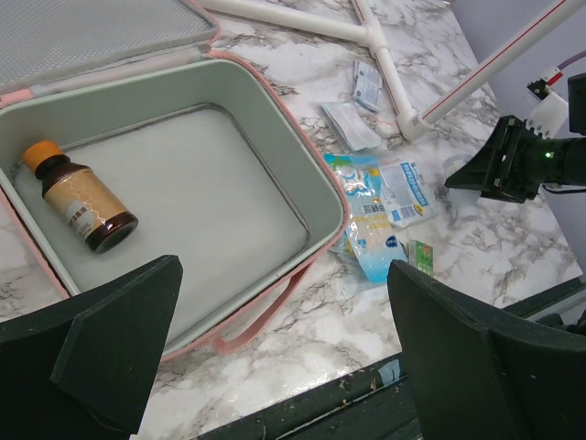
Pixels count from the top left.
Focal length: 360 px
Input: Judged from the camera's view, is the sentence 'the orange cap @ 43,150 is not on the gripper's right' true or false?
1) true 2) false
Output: 1) true
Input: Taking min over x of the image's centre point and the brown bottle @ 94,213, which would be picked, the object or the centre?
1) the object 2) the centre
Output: 1) the object
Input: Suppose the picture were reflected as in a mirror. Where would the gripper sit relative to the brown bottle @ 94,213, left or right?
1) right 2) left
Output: 2) left
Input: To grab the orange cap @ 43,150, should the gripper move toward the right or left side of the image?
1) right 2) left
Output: 2) left
